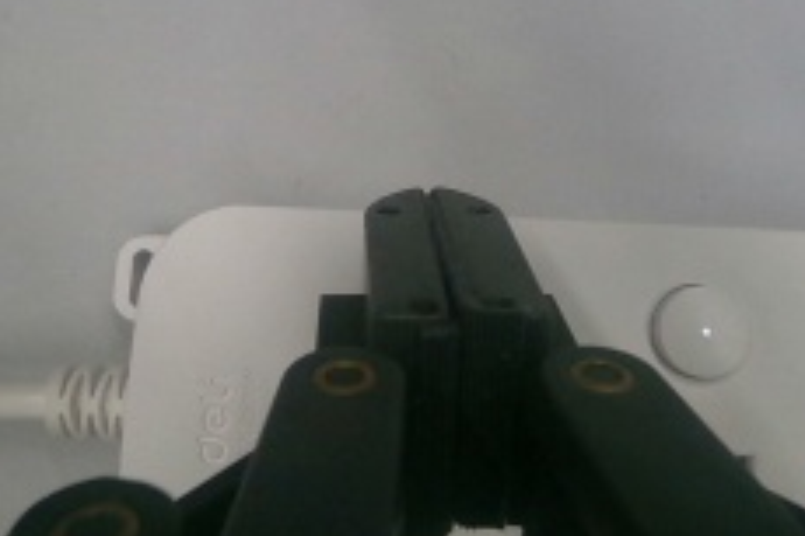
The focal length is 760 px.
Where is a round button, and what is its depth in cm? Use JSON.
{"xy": [698, 324], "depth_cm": 11.7}
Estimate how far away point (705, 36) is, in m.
0.159
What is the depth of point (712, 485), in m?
0.054
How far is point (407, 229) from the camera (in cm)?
8.9
